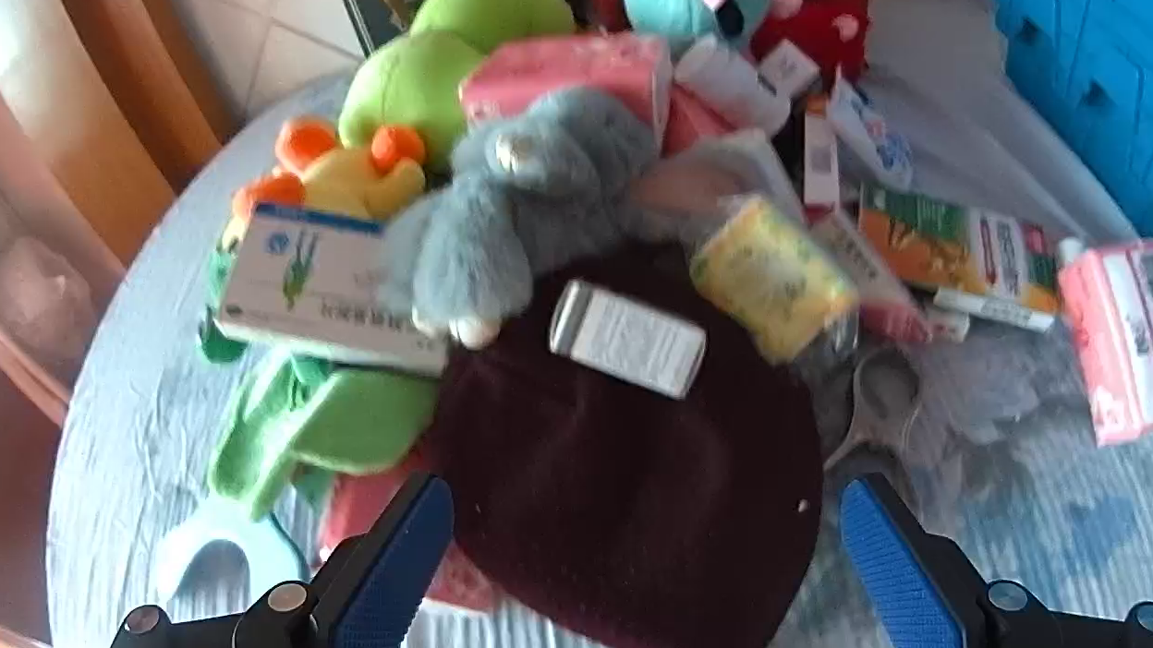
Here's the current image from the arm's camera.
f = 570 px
Query: If an outpainting tool extended the scene outward past the green plush at <447, 62>, away from the dark maroon knit hat, which border would grow, right or left? Return JSON.
Result: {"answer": "left"}
Query: If I push the yellow pack from its right side, will it move toward the centre or away from the centre of the photo? Return JSON.
Result: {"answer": "toward the centre"}
Query: Tallying items from right to left across the image, does the green plush at <447, 62> get tallied before the dark maroon knit hat? Return JSON.
Result: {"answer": "no"}
Query: Dragging the yellow pack to the left in the image: toward the centre or away from the centre? Return JSON.
Result: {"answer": "toward the centre"}
Query: If a scanner read this picture from top to bottom, which of the green plush at <447, 62> or the yellow pack would get scanned first? Return JSON.
Result: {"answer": "the green plush"}
